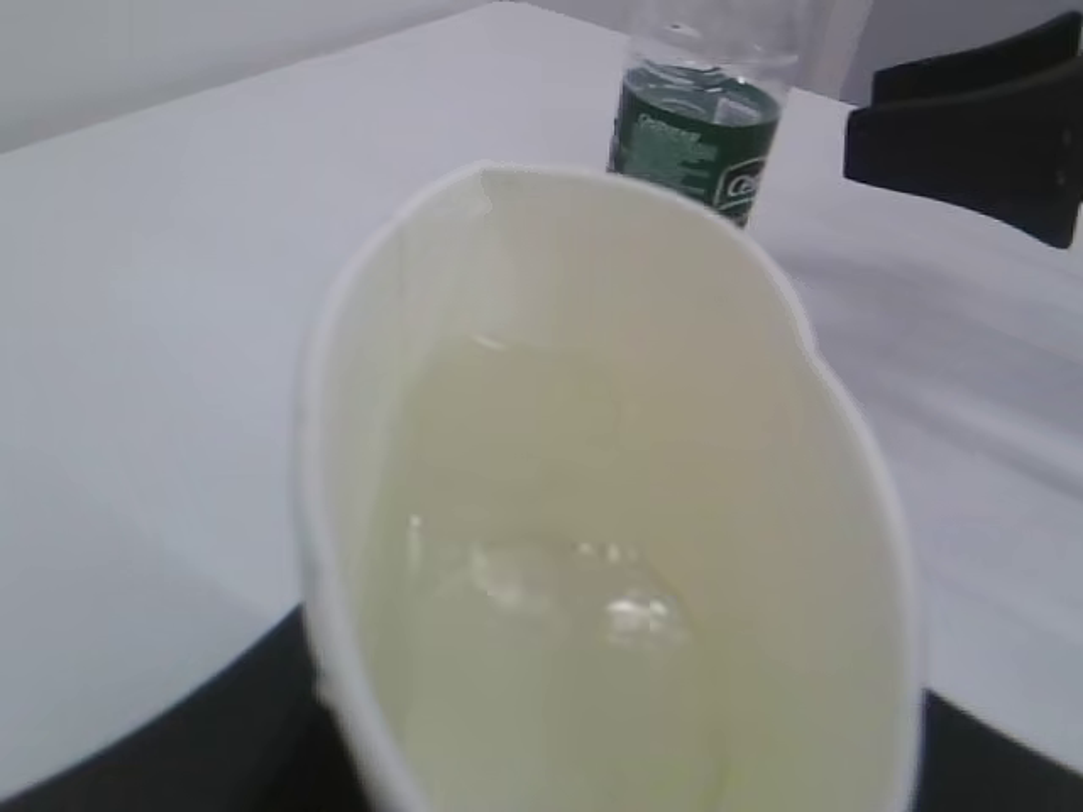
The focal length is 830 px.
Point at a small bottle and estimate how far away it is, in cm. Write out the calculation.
Pixel: (713, 63)
Edges: (622, 85), (779, 114)
Span in pixels = √((779 - 622)² + (114 - 85)²) = 160 px
Physical span ≈ 5.8 cm
Distance = focal length × physical span / span in pixels = 830 × 5.8 / 160 = 30.1 cm
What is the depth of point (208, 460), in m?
0.241
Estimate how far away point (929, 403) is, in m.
0.309
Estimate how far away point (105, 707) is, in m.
0.182
